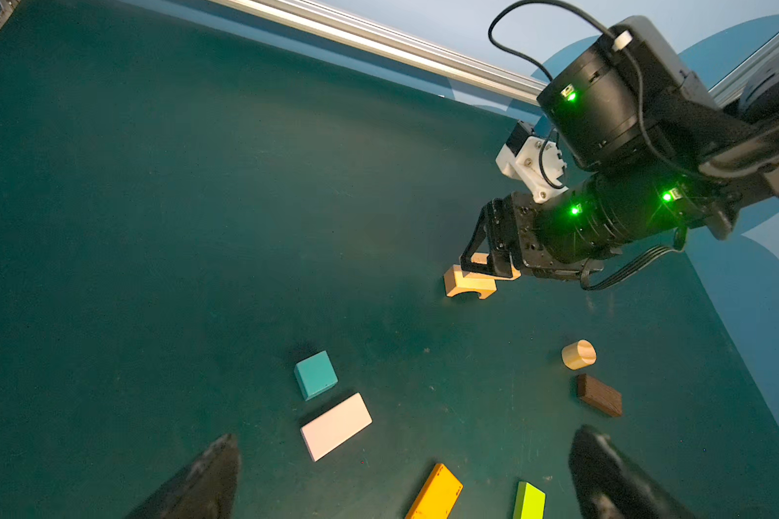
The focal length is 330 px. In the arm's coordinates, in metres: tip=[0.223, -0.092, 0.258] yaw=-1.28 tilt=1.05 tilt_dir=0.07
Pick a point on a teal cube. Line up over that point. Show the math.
Teal cube: pixel (314, 370)
Where the gripper would land: (301, 462)
Gap right in the picture ≈ -0.001 m
Gap up in the picture ≈ 0.067 m
Picture right, in the arm's axes = (cos(yaw), sin(yaw)) = (cos(-1.28), sin(-1.28)) = (0.287, -0.958)
Picture up, in the arm's axes = (-sin(yaw), cos(yaw)) = (0.958, 0.287)
Move = gap right * picture right + gap up * picture up = -0.001 * (0.287, -0.958) + 0.067 * (0.958, 0.287) = (0.064, 0.020) m
Goal = tip + move = (0.223, -0.092) + (0.064, 0.020) = (0.287, -0.072) m
Length of the move = sqrt(0.064^2 + 0.020^2) = 0.067 m
Lined up already (within 0.02 m)? 0.067 >= 0.02, so no
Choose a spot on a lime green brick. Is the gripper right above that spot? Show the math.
Lime green brick: pixel (530, 497)
Where the gripper would land: (301, 462)
Gap right in the picture ≈ 0.231 m
Gap up in the picture ≈ -0.030 m
Picture right, in the arm's axes = (cos(yaw), sin(yaw)) = (cos(-1.28), sin(-1.28)) = (0.287, -0.958)
Picture up, in the arm's axes = (-sin(yaw), cos(yaw)) = (0.958, 0.287)
Move = gap right * picture right + gap up * picture up = 0.231 * (0.287, -0.958) + (-0.030) * (0.958, 0.287) = (0.038, -0.230) m
Goal = tip + move = (0.223, -0.092) + (0.038, -0.230) = (0.261, -0.322) m
Length of the move = sqrt(0.038^2 + (-0.230)^2) = 0.233 m
Lined up (within 0.02 m)? 0.233 >= 0.02, so no
